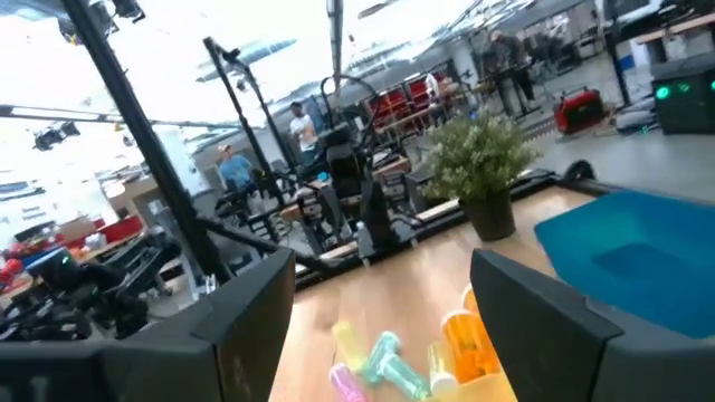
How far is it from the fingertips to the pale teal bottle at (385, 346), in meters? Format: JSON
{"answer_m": 0.354}
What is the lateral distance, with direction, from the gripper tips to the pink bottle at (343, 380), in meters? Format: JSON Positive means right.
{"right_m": -0.028}
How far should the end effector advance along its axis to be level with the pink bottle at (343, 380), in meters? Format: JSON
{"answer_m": 0.206}
